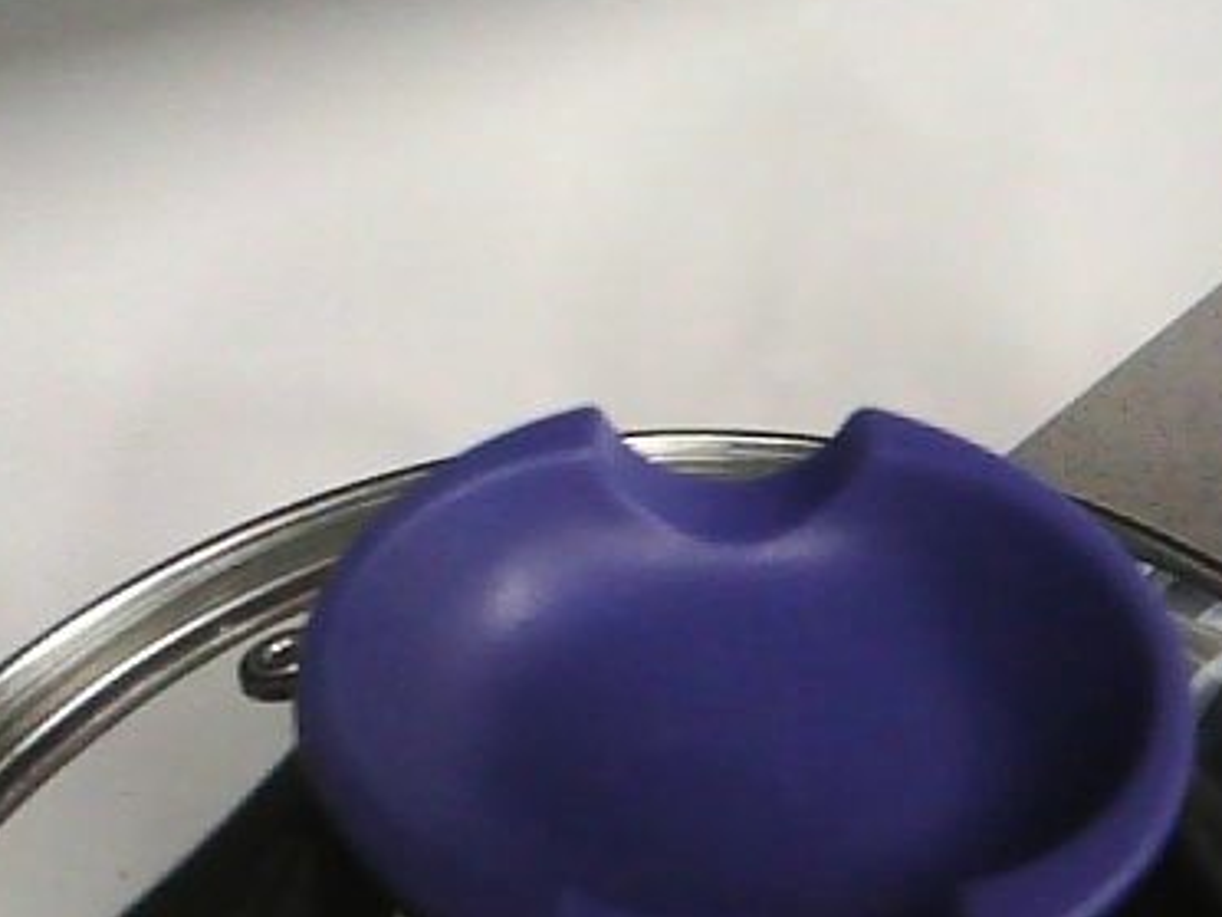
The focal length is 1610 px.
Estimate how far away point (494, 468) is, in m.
0.112
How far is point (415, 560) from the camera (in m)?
0.106
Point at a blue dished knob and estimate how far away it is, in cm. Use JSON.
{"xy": [747, 734], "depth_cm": 10.3}
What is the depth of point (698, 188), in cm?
44.2
